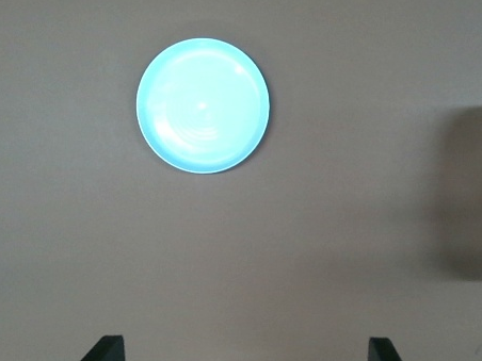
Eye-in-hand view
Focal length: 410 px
30 centimeters wide hole, the light blue plate at (203, 93) pass or not
(yes/no)
Yes.

Camera distance of the light blue plate at (203, 93) (cm)? Leave out the unit.
58.6

